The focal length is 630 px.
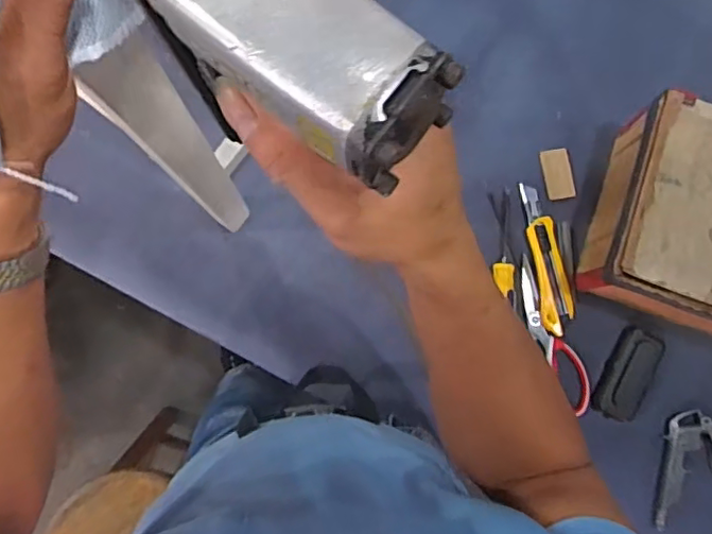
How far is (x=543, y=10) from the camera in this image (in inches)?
31.22

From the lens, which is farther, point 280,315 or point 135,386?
point 135,386

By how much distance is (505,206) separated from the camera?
0.758 m

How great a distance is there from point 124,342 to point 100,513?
518 mm

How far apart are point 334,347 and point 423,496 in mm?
329

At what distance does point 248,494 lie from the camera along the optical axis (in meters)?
0.418

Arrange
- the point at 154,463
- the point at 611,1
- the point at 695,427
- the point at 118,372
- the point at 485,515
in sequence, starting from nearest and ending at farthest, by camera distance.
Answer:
the point at 485,515 → the point at 695,427 → the point at 611,1 → the point at 154,463 → the point at 118,372

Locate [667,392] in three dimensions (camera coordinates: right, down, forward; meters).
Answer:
(0.369, 0.148, 0.730)

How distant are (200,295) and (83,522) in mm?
529

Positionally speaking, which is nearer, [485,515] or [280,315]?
[485,515]

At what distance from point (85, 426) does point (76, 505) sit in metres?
0.500

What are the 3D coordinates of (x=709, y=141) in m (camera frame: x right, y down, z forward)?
(0.369, -0.131, 0.636)

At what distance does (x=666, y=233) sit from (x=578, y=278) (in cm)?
13.4

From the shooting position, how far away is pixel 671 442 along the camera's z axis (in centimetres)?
72.1

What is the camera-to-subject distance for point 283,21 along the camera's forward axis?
0.189 meters

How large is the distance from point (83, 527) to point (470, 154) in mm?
841

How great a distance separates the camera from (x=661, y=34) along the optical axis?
2.573ft

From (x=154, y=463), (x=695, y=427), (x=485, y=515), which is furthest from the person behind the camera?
(x=154, y=463)

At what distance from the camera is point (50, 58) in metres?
0.255

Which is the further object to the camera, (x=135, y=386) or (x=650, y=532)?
(x=135, y=386)

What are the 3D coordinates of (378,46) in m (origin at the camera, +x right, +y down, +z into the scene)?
(0.007, -0.066, 0.187)

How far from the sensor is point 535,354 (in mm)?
376

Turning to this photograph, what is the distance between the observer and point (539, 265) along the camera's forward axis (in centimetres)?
74.2
